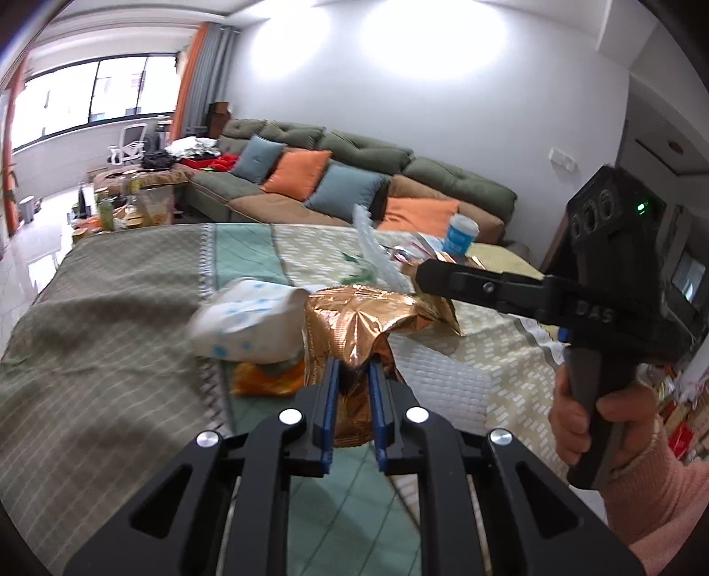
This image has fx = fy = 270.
nearer the camera? pixel column 286, row 463 or pixel column 422, row 123
Tell me briefly.
pixel column 286, row 463
Tell me which of the orange wrapper located at column 266, row 383 and pixel column 353, row 345 sits nearer to the lens. Tell me briefly. If something is missing from the image, reply "none".
pixel column 353, row 345
Find a sofa. Give the pixel, then the depth in centimetres. If something is missing from the image, reply "none".
column 363, row 153, 162 cm
Locate a crumpled gold foil wrapper with one point. If something is missing from the image, reply "none".
column 355, row 324
